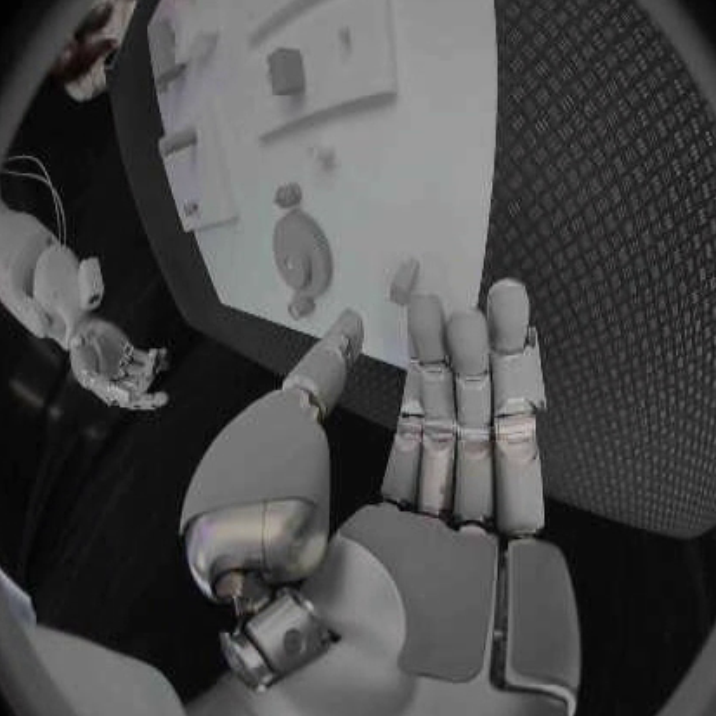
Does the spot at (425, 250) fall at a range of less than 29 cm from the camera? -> yes
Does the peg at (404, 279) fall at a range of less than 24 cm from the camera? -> yes
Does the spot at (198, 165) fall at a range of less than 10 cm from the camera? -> no
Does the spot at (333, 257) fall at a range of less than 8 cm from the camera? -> no
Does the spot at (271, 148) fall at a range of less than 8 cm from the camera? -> no
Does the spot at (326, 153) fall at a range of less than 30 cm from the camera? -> yes
